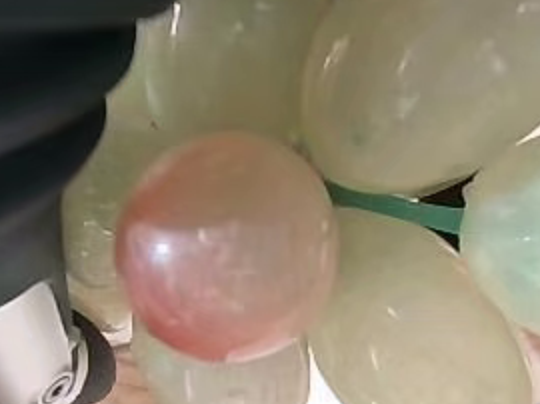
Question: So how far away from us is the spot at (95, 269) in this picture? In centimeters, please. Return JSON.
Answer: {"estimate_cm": 9}

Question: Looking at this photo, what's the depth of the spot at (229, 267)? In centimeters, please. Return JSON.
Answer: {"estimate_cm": 7}

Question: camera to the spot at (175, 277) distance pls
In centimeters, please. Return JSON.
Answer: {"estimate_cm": 7}

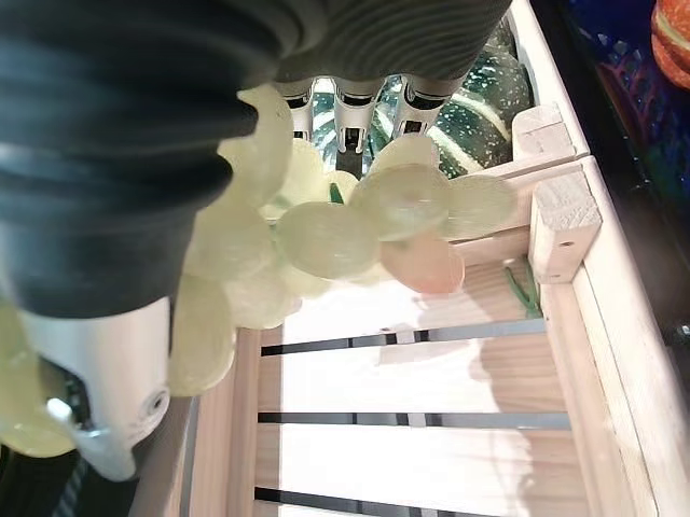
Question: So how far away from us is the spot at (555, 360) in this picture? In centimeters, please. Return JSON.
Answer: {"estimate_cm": 27}

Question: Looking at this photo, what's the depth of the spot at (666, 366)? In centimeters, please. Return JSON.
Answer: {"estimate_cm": 16}

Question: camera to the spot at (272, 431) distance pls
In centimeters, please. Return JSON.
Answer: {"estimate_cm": 38}

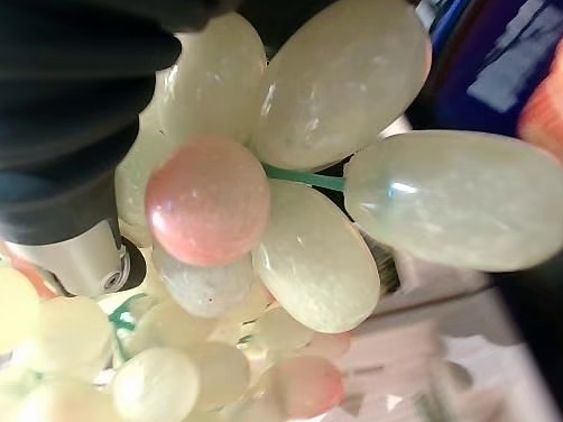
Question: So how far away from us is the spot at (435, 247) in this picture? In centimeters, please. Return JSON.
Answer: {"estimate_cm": 7}

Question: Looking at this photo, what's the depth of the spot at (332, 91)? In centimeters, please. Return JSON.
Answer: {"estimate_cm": 7}

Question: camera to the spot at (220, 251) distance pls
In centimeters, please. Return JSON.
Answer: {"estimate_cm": 7}

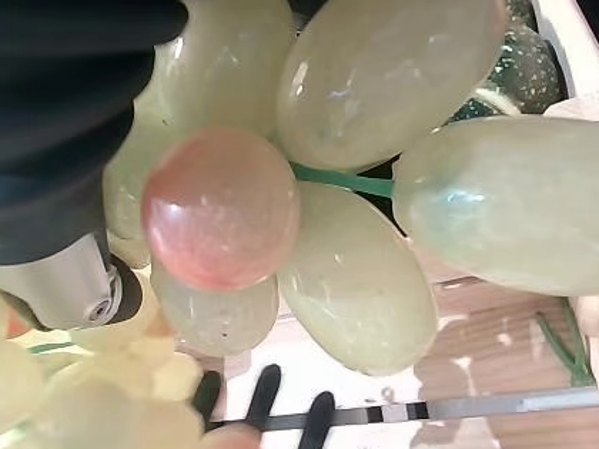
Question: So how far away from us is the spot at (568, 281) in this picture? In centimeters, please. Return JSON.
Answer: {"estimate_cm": 7}

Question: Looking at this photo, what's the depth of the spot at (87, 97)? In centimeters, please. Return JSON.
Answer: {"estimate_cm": 5}

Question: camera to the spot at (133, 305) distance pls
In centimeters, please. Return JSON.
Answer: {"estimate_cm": 10}

